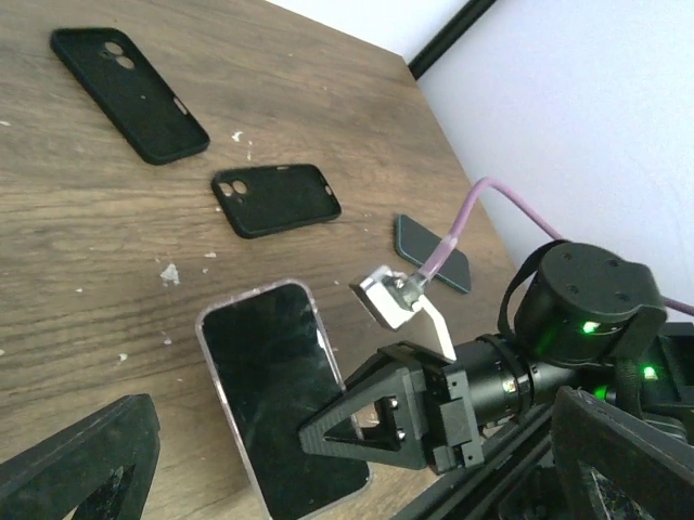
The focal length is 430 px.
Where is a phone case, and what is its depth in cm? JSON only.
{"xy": [104, 60], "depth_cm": 40.2}
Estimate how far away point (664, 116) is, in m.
0.648
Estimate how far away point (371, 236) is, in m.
0.542
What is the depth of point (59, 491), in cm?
6.4
